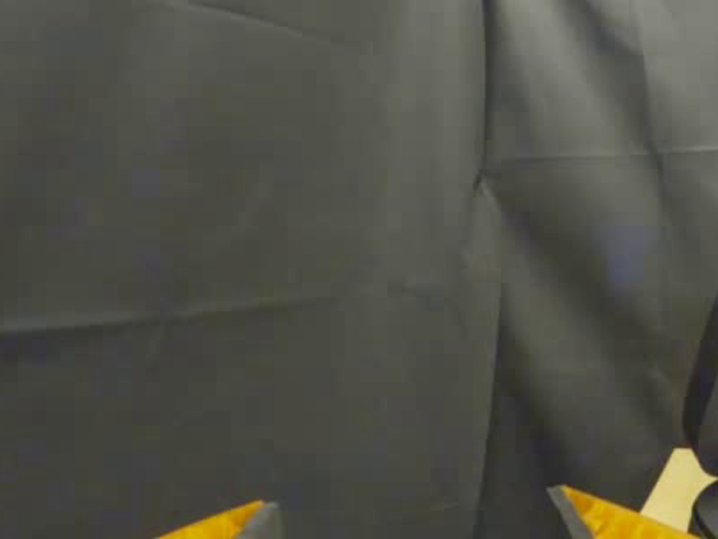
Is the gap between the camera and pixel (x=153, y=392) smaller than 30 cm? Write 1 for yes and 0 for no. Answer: 0
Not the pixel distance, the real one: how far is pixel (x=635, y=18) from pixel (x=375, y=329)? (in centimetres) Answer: 78.9 cm
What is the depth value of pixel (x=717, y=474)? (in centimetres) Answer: 42.2 cm
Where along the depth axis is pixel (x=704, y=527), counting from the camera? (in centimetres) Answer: 36.6 cm
